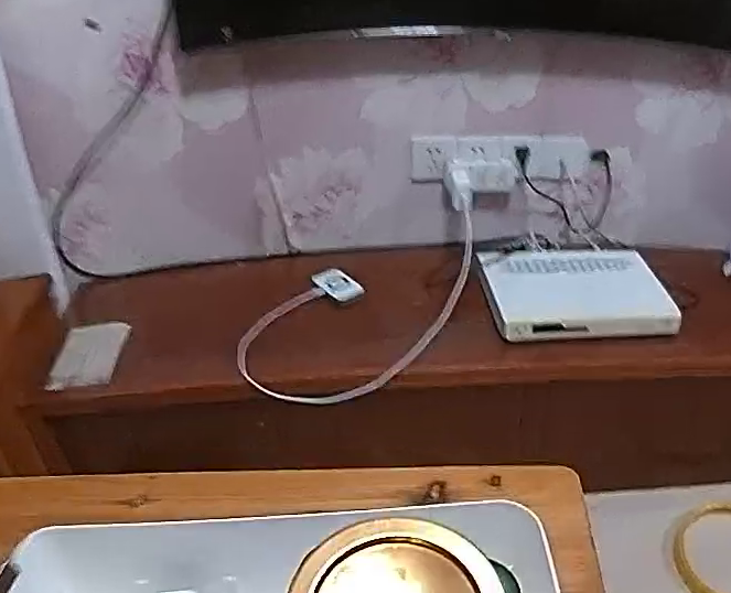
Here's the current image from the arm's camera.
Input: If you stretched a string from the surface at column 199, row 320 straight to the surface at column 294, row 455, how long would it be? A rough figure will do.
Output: 1 ft
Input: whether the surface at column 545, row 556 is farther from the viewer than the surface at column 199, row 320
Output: No
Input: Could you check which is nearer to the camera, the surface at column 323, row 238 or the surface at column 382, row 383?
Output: The surface at column 382, row 383
